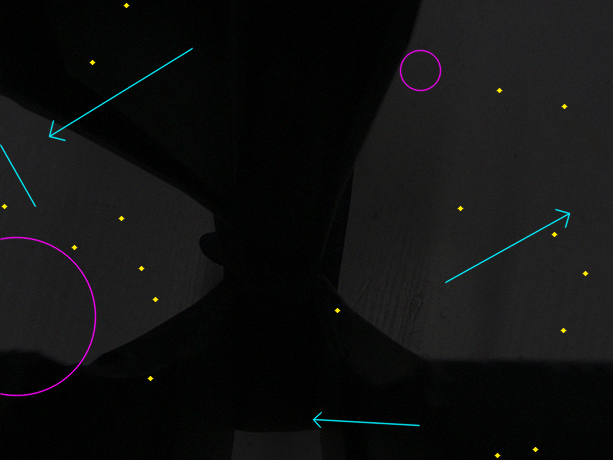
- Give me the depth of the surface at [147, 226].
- 6.1 in
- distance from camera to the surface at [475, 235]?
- 6.4 in
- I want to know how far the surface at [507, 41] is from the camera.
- 6.5 in
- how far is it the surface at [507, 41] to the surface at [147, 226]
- 6.2 in
